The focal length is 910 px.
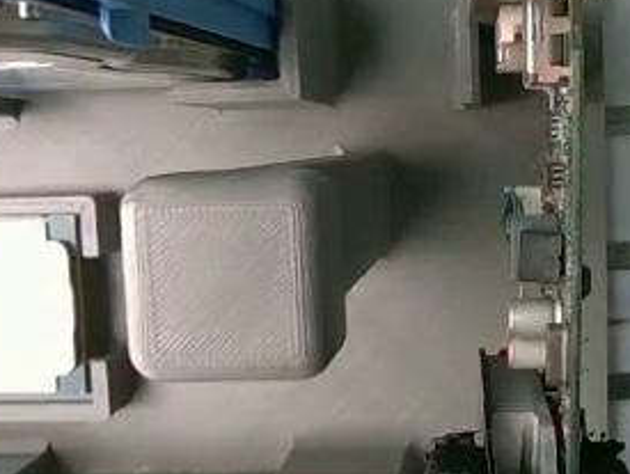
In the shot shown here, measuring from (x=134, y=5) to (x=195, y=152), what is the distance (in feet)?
0.431

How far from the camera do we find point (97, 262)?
27.9 centimetres

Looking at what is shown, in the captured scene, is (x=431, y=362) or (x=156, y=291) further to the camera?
(x=431, y=362)

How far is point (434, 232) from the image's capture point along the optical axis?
0.263 metres

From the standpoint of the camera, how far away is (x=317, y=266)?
0.420ft

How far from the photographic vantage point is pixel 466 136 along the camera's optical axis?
10.14 inches

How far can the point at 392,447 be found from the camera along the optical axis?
27.3cm

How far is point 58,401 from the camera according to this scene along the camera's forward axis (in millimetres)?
279

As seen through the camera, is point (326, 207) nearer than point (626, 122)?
Yes

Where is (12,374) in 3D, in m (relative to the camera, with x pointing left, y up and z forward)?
(0.085, -0.039, 0.277)

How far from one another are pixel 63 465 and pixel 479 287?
13.9 cm

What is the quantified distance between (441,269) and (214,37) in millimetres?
105

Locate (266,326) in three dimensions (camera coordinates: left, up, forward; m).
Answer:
(0.006, -0.012, 0.128)

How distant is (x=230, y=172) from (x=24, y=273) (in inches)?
6.14

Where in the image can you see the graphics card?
(560, 250)

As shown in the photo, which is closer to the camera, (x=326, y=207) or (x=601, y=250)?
(x=326, y=207)

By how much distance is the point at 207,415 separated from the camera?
28.3 centimetres

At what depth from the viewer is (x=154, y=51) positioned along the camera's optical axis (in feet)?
0.581
